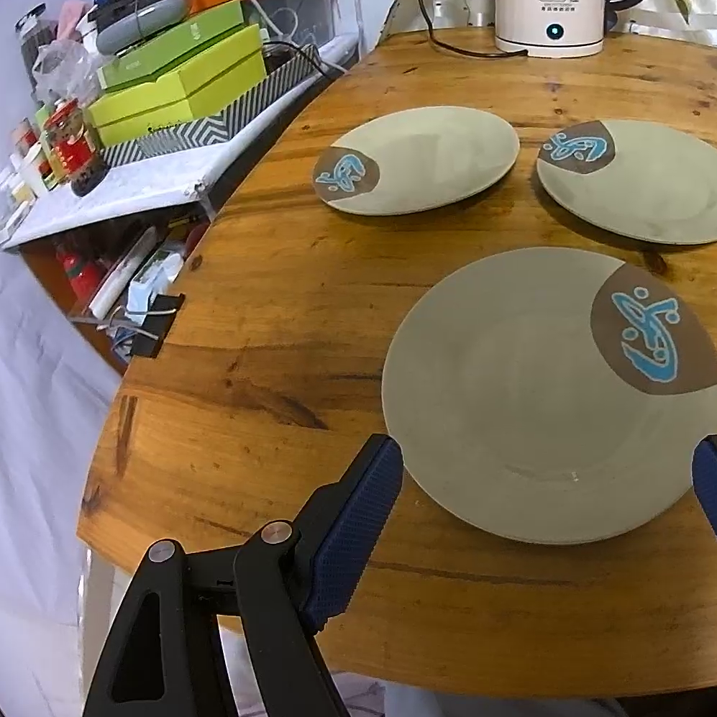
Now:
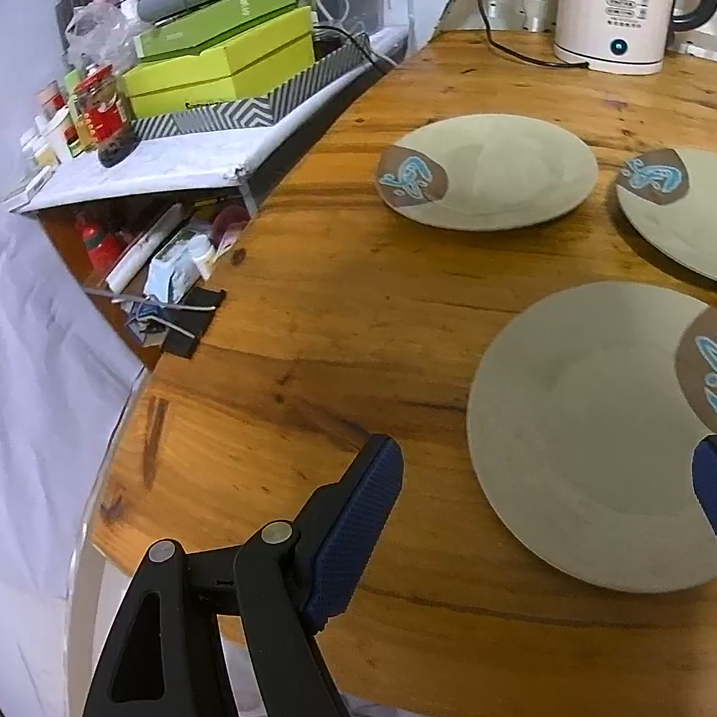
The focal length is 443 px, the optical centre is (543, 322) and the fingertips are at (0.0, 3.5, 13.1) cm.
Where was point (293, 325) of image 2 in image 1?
[241, 318]
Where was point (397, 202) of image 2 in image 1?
[331, 196]
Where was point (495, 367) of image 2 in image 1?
[409, 339]
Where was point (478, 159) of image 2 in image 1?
[407, 149]
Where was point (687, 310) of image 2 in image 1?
[601, 268]
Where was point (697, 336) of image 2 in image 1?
[613, 293]
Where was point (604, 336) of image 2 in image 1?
[519, 301]
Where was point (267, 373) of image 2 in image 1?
[219, 363]
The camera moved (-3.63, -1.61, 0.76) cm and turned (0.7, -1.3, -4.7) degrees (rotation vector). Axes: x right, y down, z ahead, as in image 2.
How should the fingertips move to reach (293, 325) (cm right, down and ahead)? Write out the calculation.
In image 1: (241, 318)
Lens distortion: too large to triangulate
Depth by eye: about 21.4 cm
Right of the camera: about -13.6 cm
Down from the camera: about 0.1 cm
Offset = (right, down, depth) - fingertips = (-13.6, 0.1, 21.4) - (0.0, 3.5, 13.1) = (-13.6, -3.4, 8.3) cm
If I closed now, would that point be between the fingertips? no
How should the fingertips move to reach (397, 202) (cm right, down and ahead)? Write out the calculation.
In image 1: (331, 196)
Lens distortion: too large to triangulate
Depth by eye: about 25.0 cm
Right of the camera: about -8.8 cm
Down from the camera: about -7.3 cm
Offset = (right, down, depth) - fingertips = (-8.8, -7.3, 25.0) - (0.0, 3.5, 13.1) = (-8.8, -10.8, 11.9) cm
If I closed now, would that point be between the fingertips? no
